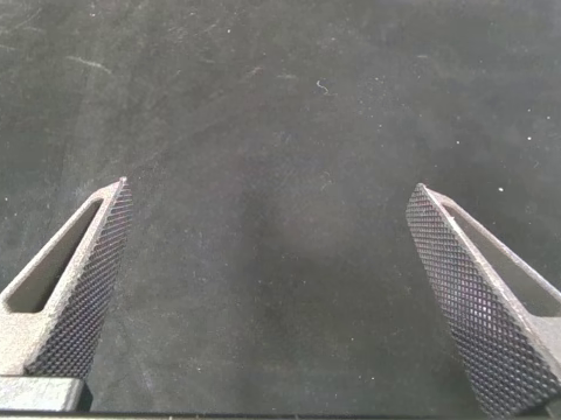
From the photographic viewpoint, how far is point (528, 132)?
0.26 meters

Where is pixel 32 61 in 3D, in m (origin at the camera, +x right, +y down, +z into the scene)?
(-0.161, -0.097, 0.230)

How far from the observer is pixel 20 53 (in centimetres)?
23.1

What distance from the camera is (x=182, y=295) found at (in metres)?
0.19

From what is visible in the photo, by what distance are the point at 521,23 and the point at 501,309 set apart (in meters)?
0.29

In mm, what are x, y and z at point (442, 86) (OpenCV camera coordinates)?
(106, -81, 262)

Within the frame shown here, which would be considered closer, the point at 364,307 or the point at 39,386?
the point at 39,386

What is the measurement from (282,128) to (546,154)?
0.539ft

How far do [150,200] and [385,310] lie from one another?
138 millimetres

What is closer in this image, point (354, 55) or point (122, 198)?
point (122, 198)

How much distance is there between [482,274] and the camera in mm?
98

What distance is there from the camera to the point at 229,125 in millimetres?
230

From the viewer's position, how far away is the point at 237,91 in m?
0.24

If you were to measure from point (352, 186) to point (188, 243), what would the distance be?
3.89 inches

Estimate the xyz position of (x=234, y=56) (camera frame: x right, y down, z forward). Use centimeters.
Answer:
(-3.1, -10.2, 25.1)

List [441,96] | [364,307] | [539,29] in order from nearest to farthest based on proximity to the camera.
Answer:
[364,307]
[441,96]
[539,29]

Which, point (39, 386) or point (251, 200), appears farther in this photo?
point (251, 200)

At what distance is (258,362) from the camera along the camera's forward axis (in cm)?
18.2

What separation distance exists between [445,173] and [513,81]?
0.309 feet

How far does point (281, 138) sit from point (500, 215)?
134 mm

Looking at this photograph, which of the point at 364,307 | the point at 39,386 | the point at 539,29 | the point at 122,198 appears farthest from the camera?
the point at 539,29

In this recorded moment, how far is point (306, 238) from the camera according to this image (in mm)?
209

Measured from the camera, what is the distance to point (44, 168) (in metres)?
0.20
